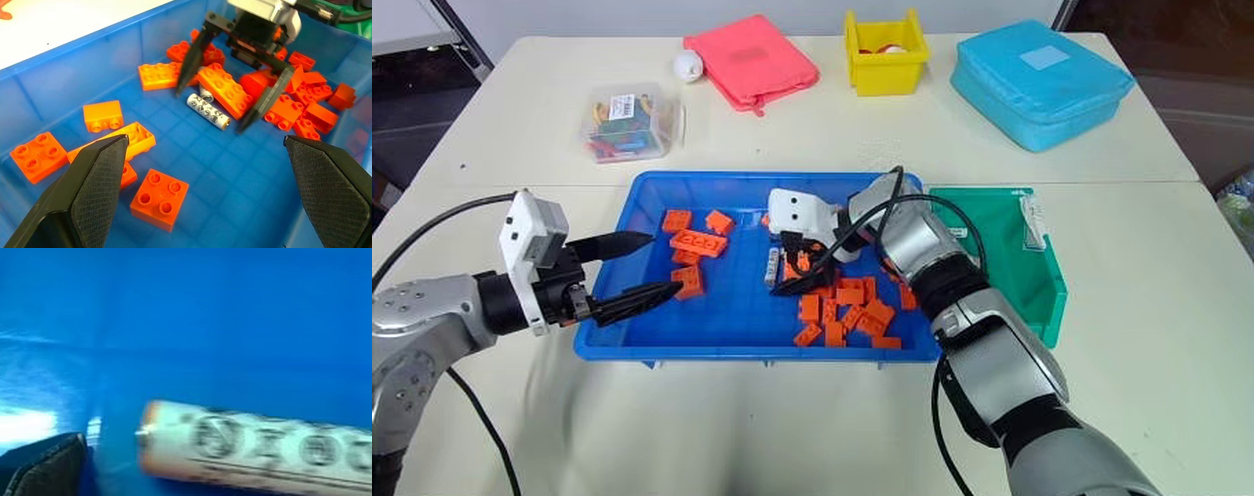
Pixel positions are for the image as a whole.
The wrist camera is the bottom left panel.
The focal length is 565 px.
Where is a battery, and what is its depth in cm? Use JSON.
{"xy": [281, 456], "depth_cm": 9.5}
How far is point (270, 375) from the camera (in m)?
0.109
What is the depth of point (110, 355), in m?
0.111
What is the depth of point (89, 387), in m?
0.109
